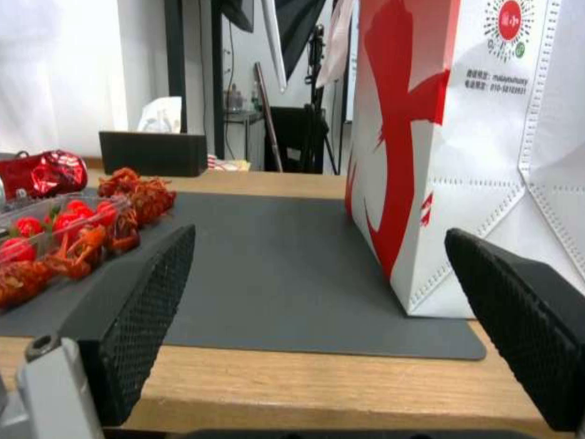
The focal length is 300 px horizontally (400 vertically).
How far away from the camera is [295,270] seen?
35.6 centimetres

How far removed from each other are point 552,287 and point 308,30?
1.391m

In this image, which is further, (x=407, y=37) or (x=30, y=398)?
(x=407, y=37)

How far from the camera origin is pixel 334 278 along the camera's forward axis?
340 mm

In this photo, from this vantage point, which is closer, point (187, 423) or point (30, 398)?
point (30, 398)

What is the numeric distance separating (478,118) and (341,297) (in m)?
0.170

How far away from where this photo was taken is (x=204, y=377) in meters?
0.217

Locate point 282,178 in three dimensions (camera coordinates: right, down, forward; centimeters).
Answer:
(-2.6, -7.8, 78.6)

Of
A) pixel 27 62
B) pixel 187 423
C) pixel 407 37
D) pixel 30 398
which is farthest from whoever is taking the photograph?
pixel 27 62

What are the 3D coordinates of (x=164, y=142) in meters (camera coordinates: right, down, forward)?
(-0.307, -0.137, 0.727)

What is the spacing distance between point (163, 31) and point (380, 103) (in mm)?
889

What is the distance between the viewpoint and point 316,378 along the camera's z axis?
8.55 inches

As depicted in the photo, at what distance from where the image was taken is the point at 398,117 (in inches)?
11.72

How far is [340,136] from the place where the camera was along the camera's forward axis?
2636 millimetres

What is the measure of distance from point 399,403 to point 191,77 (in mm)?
1103

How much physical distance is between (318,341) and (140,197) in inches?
13.55

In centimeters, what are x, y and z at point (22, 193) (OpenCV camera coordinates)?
(-43.8, -3.1, 49.1)

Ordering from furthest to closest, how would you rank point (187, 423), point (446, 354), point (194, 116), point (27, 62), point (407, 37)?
point (194, 116) > point (27, 62) > point (407, 37) > point (446, 354) > point (187, 423)

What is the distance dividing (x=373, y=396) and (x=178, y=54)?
0.940 meters

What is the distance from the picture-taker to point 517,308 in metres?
0.084

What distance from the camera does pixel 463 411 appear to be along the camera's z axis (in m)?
0.194

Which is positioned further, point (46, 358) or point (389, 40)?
point (389, 40)

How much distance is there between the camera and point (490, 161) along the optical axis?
251mm
